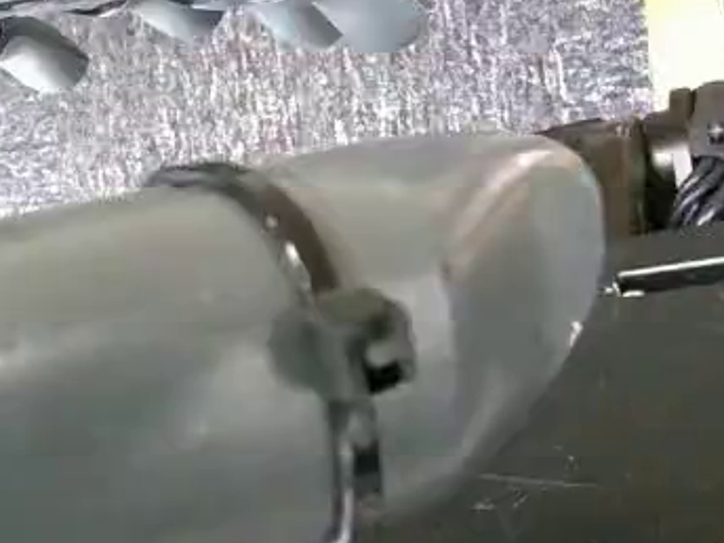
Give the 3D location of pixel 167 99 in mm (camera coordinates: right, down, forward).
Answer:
(-162, -142, 728)

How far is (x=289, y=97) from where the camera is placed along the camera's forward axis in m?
0.68

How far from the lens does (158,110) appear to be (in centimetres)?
73.2

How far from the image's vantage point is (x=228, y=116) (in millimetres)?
703

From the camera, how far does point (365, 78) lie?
65.0 cm

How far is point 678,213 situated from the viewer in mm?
205

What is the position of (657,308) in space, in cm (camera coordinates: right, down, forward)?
(4.5, 0.6, 15.3)

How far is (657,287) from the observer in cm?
16.1

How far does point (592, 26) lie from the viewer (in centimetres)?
58.1

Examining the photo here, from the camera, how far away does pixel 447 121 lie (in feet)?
2.06

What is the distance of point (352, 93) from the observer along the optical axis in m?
0.66
